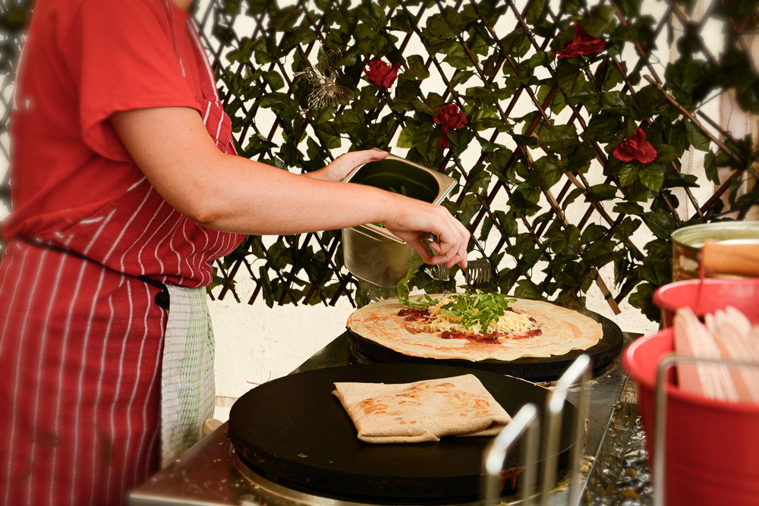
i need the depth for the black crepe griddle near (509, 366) 55.4 in
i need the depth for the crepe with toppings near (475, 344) 59.7 in
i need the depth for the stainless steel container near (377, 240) 60.3 in
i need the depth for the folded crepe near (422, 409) 47.3 in
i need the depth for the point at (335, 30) 84.7 in
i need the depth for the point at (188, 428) 55.6 in
